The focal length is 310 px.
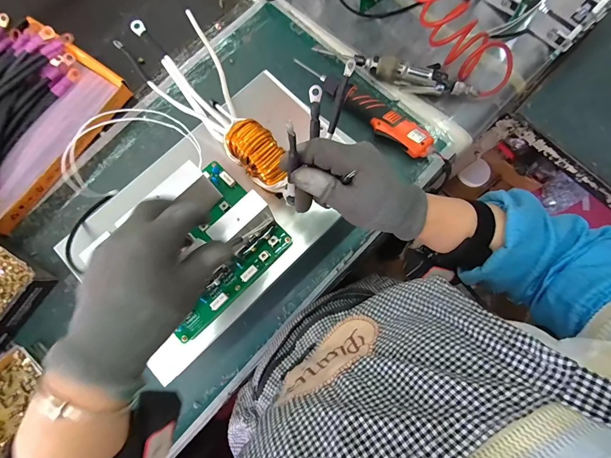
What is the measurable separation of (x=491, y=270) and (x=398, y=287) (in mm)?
98

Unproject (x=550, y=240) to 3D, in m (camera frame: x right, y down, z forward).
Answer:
(0.235, 0.011, 0.294)

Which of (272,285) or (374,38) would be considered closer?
(272,285)

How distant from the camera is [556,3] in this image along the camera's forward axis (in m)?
0.55

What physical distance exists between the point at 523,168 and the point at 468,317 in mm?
820

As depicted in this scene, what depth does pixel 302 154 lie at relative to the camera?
0.909ft

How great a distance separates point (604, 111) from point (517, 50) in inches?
7.86

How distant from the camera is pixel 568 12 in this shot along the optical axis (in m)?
0.54

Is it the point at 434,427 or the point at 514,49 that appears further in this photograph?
the point at 514,49

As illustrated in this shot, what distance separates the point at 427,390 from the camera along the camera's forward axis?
0.20m

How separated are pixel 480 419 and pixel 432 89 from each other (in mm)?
551

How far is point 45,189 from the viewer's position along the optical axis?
0.55m

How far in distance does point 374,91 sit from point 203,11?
1.284 ft

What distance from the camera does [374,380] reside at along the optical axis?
224 mm

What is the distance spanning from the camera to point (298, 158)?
0.27 m

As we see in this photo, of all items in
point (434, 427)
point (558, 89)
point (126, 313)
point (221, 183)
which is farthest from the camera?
point (558, 89)

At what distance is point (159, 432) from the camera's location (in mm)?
243

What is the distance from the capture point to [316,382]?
248mm

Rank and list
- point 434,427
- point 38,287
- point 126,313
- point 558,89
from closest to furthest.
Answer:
point 434,427
point 126,313
point 38,287
point 558,89

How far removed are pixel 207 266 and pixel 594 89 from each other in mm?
775

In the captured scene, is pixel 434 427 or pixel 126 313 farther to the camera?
pixel 126 313

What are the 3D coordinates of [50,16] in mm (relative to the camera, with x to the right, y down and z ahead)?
(-508, -424, 612)

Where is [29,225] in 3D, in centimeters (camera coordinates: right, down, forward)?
(-49.6, -0.6, 55.3)
